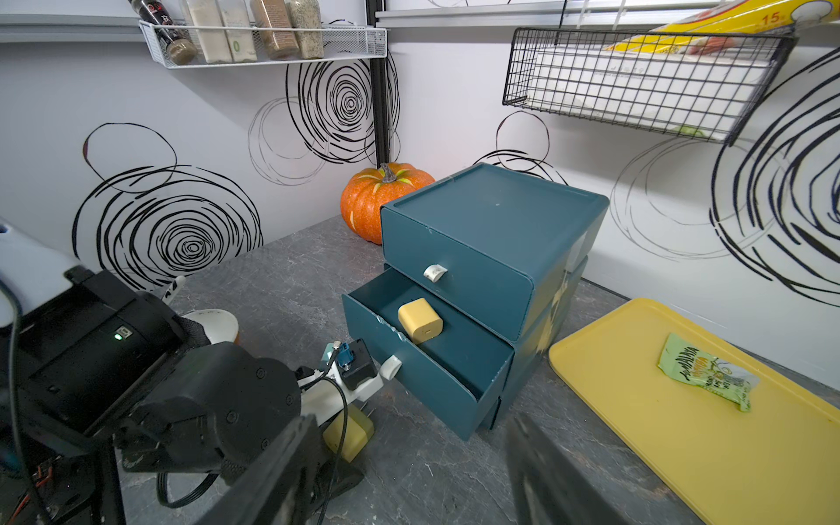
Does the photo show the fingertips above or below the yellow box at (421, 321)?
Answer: below
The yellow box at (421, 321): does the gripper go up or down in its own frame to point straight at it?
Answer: down
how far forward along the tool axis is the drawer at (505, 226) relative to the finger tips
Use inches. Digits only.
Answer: 8.7
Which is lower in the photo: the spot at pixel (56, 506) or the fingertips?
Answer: the spot at pixel (56, 506)
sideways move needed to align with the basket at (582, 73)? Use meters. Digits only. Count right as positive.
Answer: 0.205
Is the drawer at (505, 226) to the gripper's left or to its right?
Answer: right
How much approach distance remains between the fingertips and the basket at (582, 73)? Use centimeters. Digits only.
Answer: 35.4
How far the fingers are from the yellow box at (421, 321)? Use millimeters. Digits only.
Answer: 240
